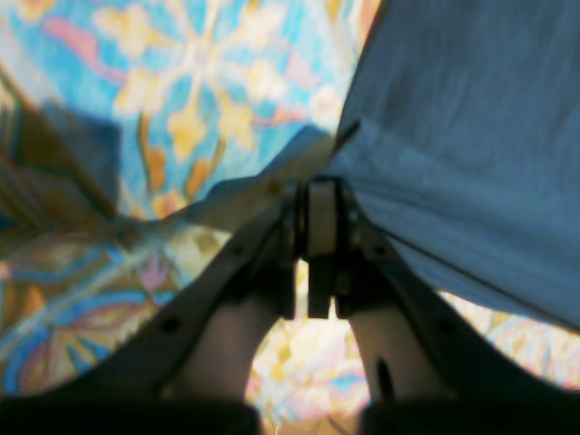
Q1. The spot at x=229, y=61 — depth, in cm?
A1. Depth: 11.5 cm.

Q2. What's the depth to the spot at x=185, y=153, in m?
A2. About 0.120 m from the camera.

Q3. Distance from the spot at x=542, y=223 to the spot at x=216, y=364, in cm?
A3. About 19.3 cm apart.

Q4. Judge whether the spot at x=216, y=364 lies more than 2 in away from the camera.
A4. yes

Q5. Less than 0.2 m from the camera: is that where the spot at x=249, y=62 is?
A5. yes

